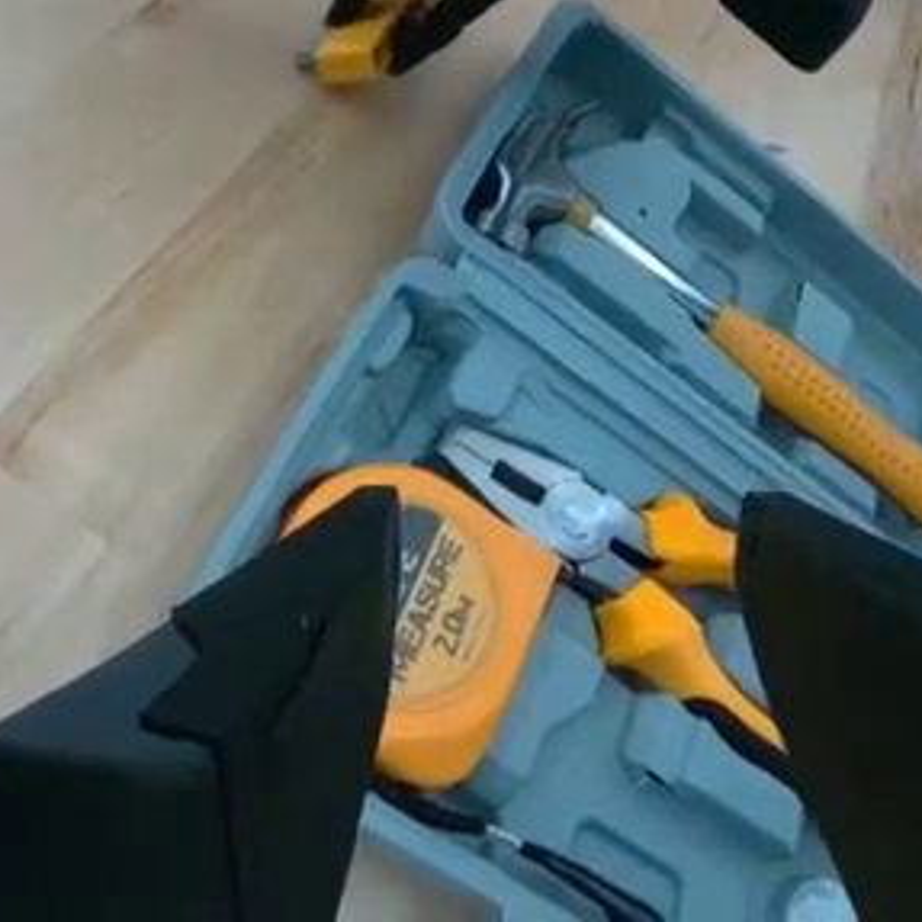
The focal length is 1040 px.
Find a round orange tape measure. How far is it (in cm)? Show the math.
Position in the image: (473, 567)
Edge pixels: (389, 467), (496, 732)
Apparent size = sqrt((496 - 389)^2 + (732 - 467)^2) = 286 px
True size ≈ 5.9 cm
Depth = focal length * true size / apparent size = 1040 * 5.9 / 286 = 21.5 cm
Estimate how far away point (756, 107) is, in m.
0.412
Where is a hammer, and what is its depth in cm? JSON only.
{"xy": [531, 194], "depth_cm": 29.2}
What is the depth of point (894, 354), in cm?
37.5
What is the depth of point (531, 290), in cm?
26.9
